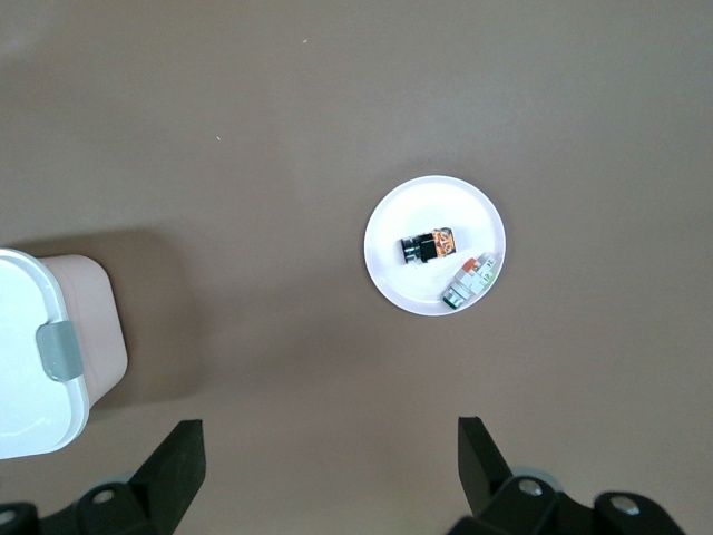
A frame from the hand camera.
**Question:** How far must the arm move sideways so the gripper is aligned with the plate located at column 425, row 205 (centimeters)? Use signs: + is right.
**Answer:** 10

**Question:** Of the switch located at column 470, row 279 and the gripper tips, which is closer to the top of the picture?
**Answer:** the switch located at column 470, row 279

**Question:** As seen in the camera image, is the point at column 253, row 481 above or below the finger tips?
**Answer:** below

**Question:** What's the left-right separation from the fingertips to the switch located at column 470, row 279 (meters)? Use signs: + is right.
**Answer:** 0.16

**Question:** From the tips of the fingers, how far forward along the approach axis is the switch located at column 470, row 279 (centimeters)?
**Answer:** 39

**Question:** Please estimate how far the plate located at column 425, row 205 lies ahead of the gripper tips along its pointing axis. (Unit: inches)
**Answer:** 17

